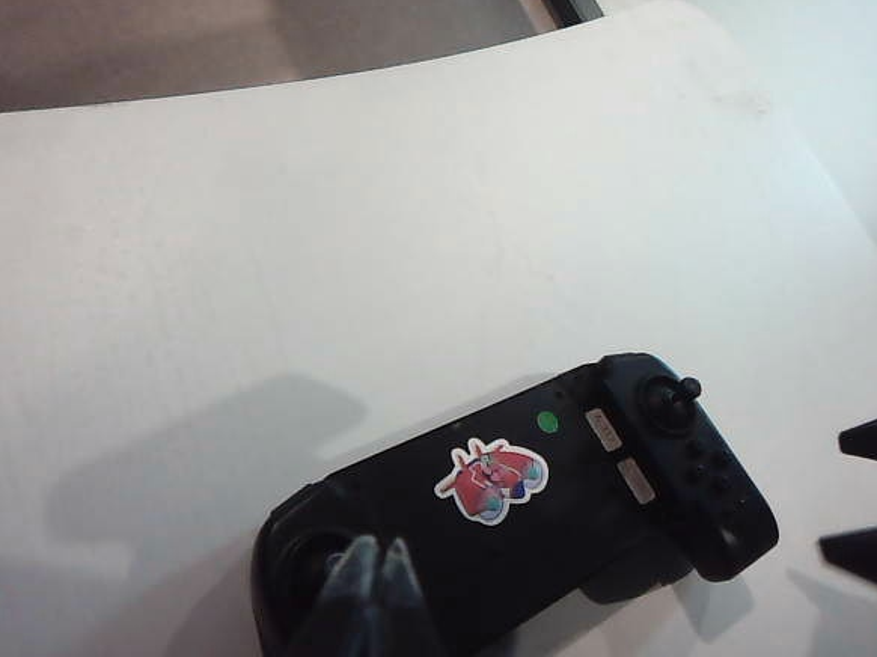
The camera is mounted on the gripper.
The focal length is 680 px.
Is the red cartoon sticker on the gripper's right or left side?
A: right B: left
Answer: A: right
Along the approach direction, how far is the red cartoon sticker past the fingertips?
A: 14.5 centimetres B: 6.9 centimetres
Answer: A: 14.5 centimetres
